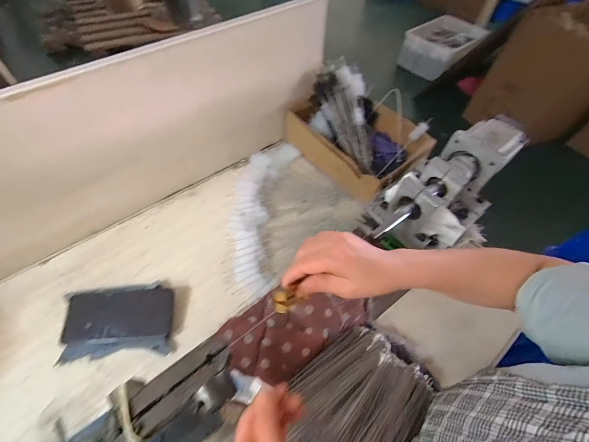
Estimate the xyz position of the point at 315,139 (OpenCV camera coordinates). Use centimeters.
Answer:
(4.4, -17.2, 58.5)

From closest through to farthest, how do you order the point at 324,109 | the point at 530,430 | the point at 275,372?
the point at 530,430 → the point at 275,372 → the point at 324,109

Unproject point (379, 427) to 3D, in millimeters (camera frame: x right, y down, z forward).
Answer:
(109, 265, 356)

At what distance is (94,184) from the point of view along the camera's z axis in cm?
48.4

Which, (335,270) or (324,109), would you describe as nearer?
(335,270)

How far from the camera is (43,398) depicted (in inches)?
15.20

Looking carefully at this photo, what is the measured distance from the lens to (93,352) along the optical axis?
0.419m

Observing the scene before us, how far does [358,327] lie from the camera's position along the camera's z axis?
1.426ft

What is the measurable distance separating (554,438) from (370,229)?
36.0 cm

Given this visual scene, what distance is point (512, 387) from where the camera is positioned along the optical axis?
0.240 meters

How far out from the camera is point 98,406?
1.250 feet

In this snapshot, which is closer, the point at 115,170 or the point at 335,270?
the point at 335,270

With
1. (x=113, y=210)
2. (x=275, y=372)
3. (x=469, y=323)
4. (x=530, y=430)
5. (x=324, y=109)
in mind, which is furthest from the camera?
(x=324, y=109)

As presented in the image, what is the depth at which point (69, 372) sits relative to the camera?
40.4cm

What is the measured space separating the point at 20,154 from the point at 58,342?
28.2 centimetres

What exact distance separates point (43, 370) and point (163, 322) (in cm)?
17.1

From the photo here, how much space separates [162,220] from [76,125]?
0.211 m

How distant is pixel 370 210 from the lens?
50.7cm

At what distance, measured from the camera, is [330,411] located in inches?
14.47

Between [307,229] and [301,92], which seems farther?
[301,92]

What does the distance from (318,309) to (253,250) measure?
166 mm

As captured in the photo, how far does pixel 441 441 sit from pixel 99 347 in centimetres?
46.3

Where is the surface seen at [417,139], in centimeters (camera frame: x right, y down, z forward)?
(26.3, -17.4, 59.3)
